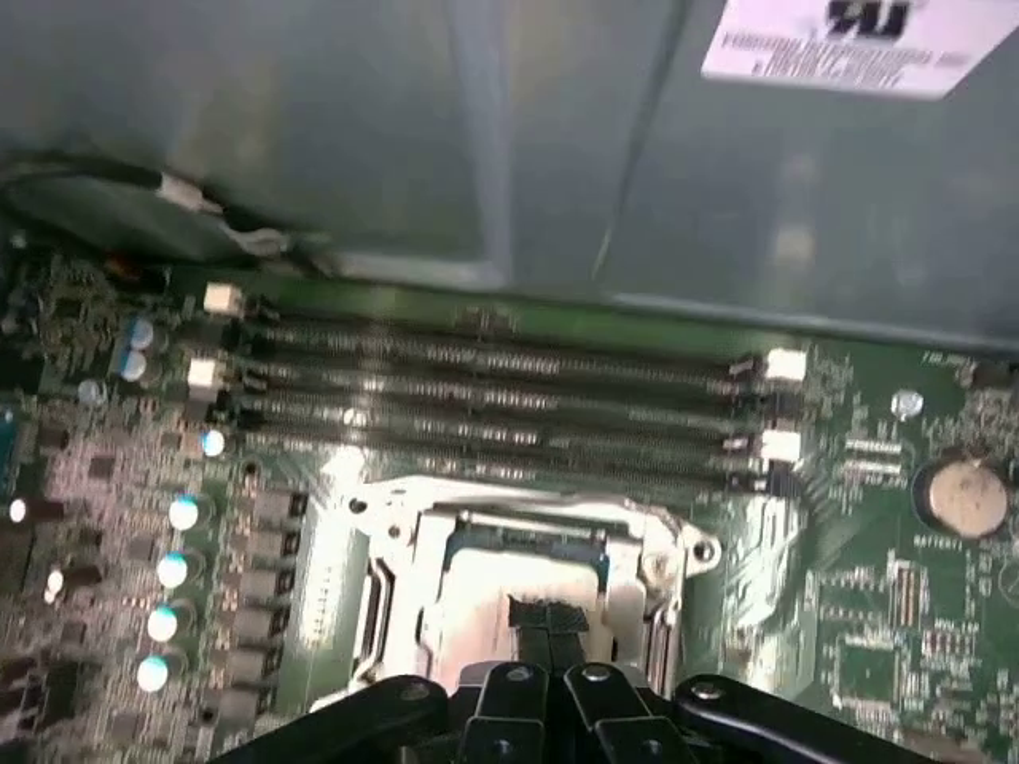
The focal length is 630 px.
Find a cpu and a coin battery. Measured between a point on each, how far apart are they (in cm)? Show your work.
Cpu: pixel (478, 594), depth ≈ 16.4 cm
Coin battery: pixel (962, 498), depth ≈ 16.4 cm
Gap across the image ≈ 13.0 cm
Depth gap = 16.4 − 16.4 = 0.0 cm
Distance = √(gap across the image² + depth gap²) = √(13.0² + 0.0²) = 13.0 cm
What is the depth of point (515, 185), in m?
0.12
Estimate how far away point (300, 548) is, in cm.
17.4
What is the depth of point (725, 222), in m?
0.12
